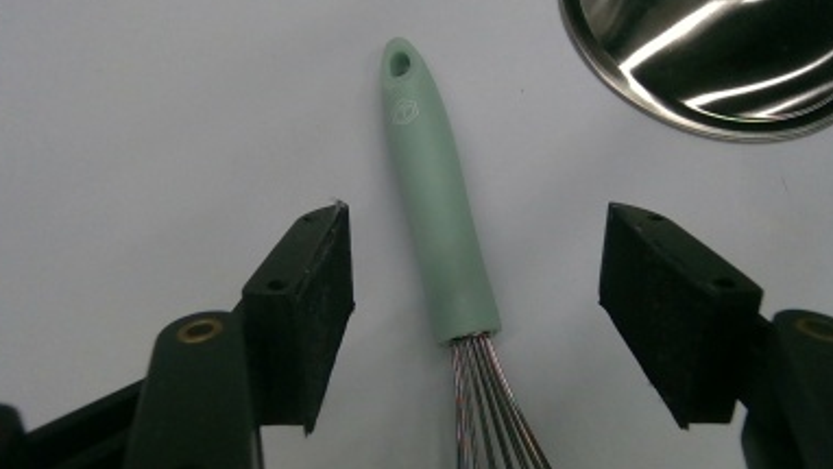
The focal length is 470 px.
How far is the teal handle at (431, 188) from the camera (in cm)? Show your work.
Actual size ≈ 2.1 cm
Edges: (405, 195), (462, 181)
Size in the image = √((462 - 405)² + (195 - 181)²) = 59 px
Distance from the camera = focal length × actual size / size in the image = 470 × 2.1 / 59 = 16.7 cm
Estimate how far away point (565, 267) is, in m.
0.177
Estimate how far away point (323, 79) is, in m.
0.203
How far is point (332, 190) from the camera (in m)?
0.186
